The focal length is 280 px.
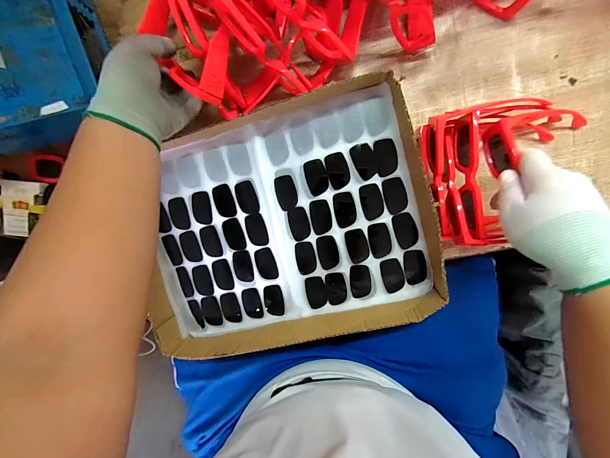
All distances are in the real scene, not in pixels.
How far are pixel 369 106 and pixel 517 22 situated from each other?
210 millimetres

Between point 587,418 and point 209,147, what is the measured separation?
51.1 centimetres

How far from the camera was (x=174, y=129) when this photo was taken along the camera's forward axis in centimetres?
33.4

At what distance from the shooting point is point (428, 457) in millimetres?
246

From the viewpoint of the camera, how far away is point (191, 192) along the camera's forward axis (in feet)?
1.407

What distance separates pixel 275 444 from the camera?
0.920ft

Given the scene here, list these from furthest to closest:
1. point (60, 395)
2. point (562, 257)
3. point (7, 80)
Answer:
1. point (7, 80)
2. point (562, 257)
3. point (60, 395)

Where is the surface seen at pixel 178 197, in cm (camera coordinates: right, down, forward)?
(-19.1, -4.8, 43.1)

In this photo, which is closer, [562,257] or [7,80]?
[562,257]

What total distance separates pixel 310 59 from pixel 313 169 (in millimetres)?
171

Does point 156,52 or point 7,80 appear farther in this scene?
point 7,80

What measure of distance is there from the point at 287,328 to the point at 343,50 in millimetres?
380

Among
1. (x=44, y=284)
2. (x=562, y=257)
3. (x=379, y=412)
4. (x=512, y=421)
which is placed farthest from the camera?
(x=512, y=421)

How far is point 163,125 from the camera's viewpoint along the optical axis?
1.006 ft

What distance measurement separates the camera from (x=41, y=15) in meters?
0.331

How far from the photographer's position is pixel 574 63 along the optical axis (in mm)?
362

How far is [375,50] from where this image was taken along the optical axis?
387mm

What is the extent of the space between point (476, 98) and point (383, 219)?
0.657 feet

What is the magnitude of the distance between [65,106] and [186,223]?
7.83 inches

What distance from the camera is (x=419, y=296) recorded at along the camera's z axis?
40.3cm

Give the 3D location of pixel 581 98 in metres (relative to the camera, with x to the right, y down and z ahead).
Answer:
(0.356, -0.168, 0.366)

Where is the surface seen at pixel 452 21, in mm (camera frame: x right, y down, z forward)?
(192, -272, 372)

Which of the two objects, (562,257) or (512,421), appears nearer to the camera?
(562,257)
